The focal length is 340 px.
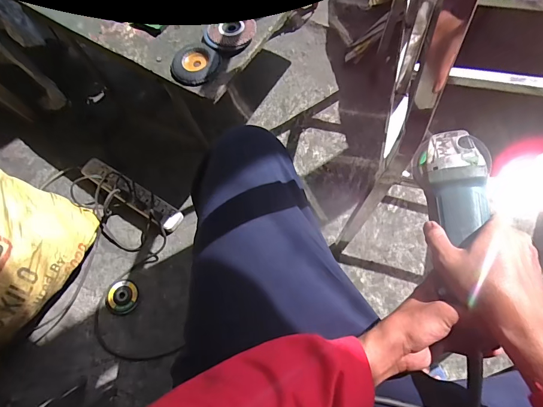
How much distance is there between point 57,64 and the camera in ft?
3.463

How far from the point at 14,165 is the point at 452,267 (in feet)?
3.965

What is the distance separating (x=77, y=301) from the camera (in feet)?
2.976

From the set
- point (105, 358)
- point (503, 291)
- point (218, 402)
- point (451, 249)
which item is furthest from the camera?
point (105, 358)

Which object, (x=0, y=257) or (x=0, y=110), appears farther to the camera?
(x=0, y=110)

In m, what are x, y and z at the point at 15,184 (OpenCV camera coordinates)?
(-0.628, -0.047, 0.842)

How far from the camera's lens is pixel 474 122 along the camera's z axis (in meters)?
1.045

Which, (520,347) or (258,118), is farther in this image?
(258,118)

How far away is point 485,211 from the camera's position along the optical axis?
368 mm

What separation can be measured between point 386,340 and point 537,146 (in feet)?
3.476

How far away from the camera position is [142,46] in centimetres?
70.1

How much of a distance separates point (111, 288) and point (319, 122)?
76.7 centimetres

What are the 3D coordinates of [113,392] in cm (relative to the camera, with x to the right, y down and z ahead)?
(-37.5, 44.8, 81.3)

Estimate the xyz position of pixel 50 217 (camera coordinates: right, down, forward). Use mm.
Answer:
(-532, 34, 826)

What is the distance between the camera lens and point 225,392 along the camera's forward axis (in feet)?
0.917

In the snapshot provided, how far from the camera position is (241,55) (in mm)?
673

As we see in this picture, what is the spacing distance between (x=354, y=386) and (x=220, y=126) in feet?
2.848

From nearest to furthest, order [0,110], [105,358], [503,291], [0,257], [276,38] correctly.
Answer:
[503,291], [0,257], [105,358], [0,110], [276,38]

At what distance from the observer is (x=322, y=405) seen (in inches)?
11.29

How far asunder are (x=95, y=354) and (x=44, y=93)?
2.874 feet

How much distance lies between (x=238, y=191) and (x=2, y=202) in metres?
0.671

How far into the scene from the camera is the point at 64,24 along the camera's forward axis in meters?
0.732

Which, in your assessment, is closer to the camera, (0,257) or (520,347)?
(520,347)
